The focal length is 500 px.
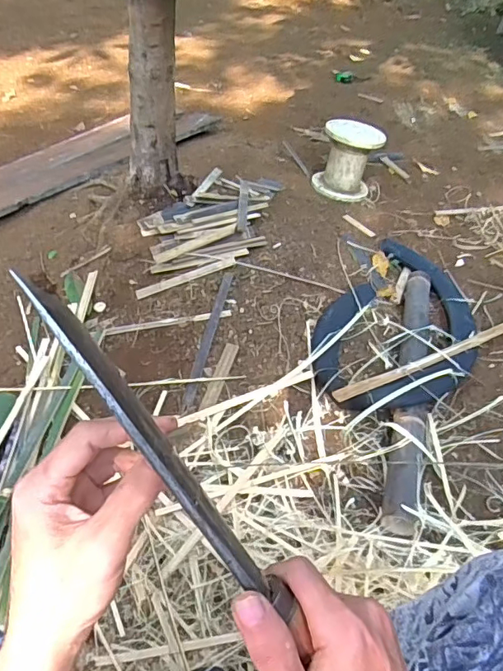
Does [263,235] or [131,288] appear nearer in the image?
[131,288]

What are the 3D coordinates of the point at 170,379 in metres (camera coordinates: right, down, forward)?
(-0.172, 0.093, 1.060)

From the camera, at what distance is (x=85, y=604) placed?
0.26 m

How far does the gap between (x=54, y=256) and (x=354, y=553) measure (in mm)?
1006

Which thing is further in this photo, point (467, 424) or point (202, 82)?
point (202, 82)

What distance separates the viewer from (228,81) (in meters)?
2.58

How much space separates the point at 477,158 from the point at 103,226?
64.29 inches

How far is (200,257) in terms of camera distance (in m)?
1.25

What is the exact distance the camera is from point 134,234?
1.28 meters

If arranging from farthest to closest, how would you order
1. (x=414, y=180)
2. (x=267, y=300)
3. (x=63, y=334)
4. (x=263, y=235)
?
1. (x=414, y=180)
2. (x=263, y=235)
3. (x=267, y=300)
4. (x=63, y=334)

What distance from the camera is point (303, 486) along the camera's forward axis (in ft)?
3.02

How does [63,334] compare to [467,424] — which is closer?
[63,334]

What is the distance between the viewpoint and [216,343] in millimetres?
1122

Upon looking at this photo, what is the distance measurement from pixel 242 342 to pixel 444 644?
77.9cm

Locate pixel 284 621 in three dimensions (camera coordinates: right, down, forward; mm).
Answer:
(17, 151, 265)

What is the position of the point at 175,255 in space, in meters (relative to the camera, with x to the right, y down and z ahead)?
(-0.191, -0.199, 1.253)

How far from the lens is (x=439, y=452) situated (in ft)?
3.21

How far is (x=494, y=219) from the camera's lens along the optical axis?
1.72 metres

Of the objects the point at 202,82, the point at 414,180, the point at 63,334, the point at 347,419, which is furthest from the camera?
the point at 202,82

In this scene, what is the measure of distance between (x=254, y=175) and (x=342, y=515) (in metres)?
1.19

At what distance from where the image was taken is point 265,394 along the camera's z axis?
106.1 cm

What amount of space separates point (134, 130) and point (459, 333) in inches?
37.83

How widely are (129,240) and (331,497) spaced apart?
0.79 m
